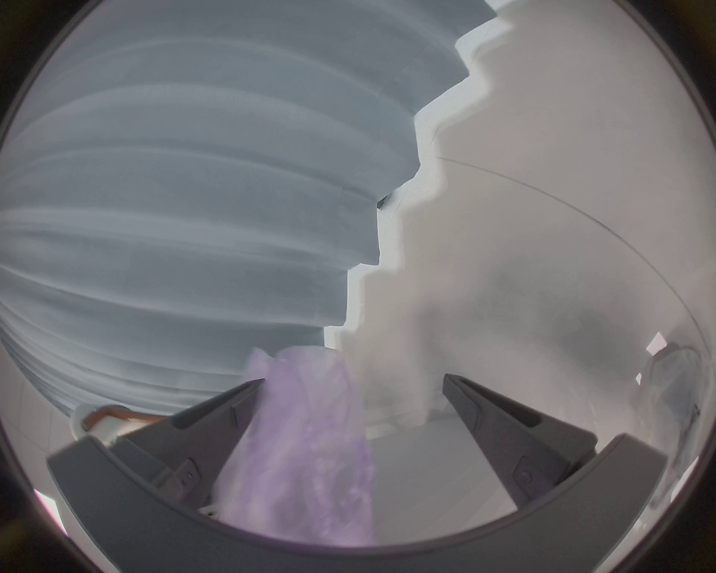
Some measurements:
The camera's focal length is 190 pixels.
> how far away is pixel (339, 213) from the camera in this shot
roughly 14.0 in
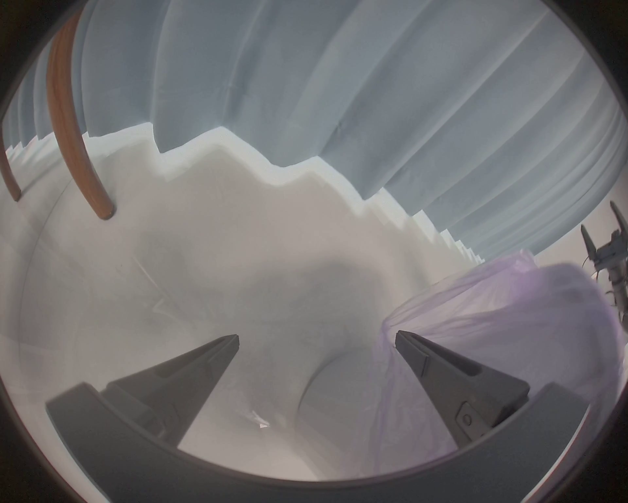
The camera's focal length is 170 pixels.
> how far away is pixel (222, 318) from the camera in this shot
roughly 6.7 in
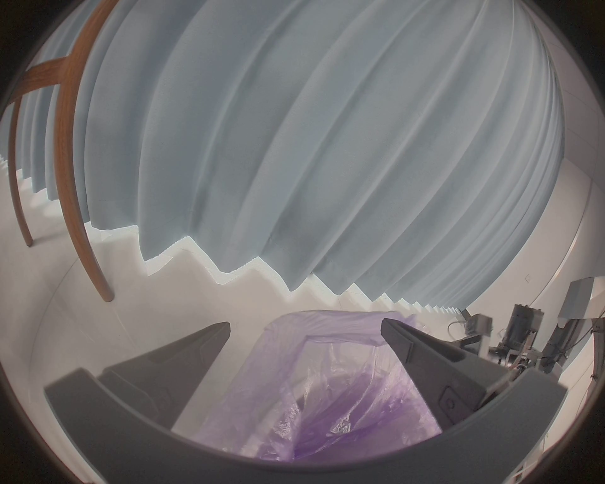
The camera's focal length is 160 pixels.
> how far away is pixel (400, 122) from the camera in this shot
roughly 9.6 in
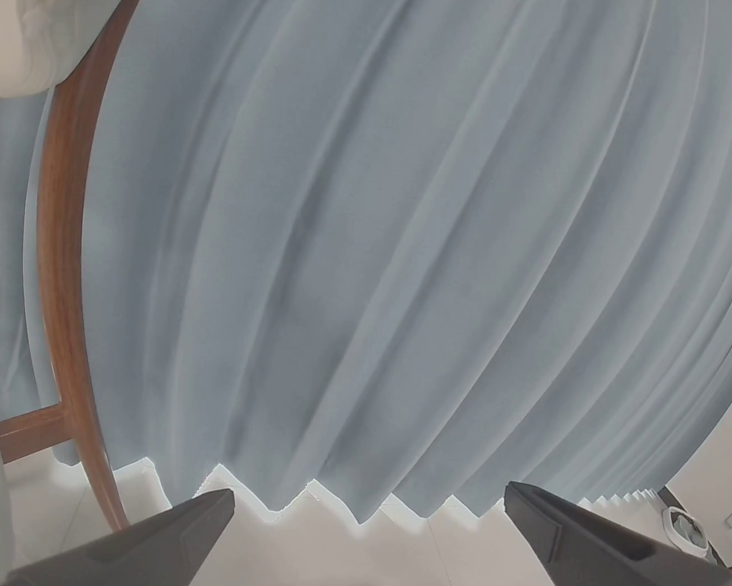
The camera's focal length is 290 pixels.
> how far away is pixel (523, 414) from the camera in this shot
roughly 18.9 in
